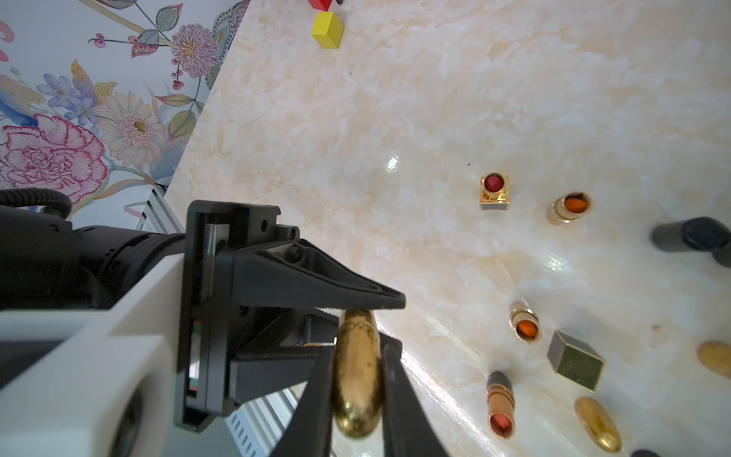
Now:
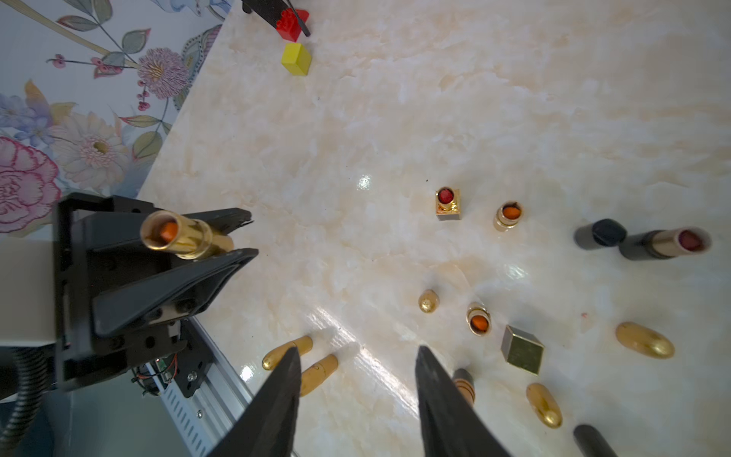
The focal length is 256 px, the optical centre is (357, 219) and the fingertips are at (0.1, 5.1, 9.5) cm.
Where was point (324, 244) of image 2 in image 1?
[353, 230]
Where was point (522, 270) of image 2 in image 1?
[579, 270]
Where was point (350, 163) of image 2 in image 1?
[382, 144]
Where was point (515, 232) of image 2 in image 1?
[573, 226]
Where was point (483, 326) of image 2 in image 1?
[532, 332]
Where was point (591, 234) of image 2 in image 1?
[680, 235]
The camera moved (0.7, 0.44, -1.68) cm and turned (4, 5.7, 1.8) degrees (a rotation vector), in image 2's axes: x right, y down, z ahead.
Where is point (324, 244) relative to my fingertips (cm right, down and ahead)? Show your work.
In image 1: (353, 230)
Lens distortion: small
Without the rotation = (353, 230) rotated by (-4, -5.7, -1.8) degrees = (328, 249)
Parallax in y = 249 - 244 = 5 px, too small to triangulate
Estimated depth: about 33.2 cm
Right of the camera: about -4.2 cm
Down from the camera: about 3.1 cm
Offset = (right, down, depth) - fingertips = (-4.2, 3.1, 33.2) - (0.1, 5.1, 9.5) = (-4.3, -2.0, 23.7) cm
Is that point where the fingertips would close? no
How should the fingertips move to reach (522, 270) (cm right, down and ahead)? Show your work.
In image 1: (579, 270)
Lens distortion: small
Without the rotation = (579, 270) rotated by (-4, -5.7, -1.8) degrees = (542, 278)
Parallax in x = 542 - 522 = 20 px
Pixels from centre = 542 - 357 = 185 px
Depth = (focal length * move right - pixels from centre * move ahead) / parallax = (256 * 0.7 - 185 * (-1.68)) / 20 = (179.2 - (-310.8)) / 20 = 490 / 20 = 24.5 cm
Right of the camera: about 15.9 cm
Down from the camera: about 4.6 cm
Offset = (right, down, depth) - fingertips = (15.9, 4.6, 24.5) - (0.1, 5.1, 9.5) = (15.8, -0.5, 15.0) cm
Is that point where the fingertips would close? no
